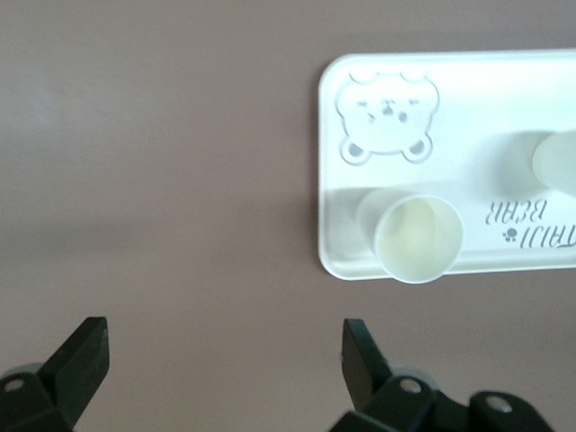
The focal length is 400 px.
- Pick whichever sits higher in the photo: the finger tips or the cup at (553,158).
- the cup at (553,158)
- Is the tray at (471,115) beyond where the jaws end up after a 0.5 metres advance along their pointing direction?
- no
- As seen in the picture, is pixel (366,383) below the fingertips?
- yes
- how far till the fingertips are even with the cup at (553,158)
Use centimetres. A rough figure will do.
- 22 centimetres
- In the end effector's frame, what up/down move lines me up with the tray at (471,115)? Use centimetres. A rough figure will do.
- up 12 centimetres
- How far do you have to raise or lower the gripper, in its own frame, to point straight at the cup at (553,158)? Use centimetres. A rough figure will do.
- up 7 centimetres
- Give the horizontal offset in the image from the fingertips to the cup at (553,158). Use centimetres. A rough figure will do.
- right 30 centimetres
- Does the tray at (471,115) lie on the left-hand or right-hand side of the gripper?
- right
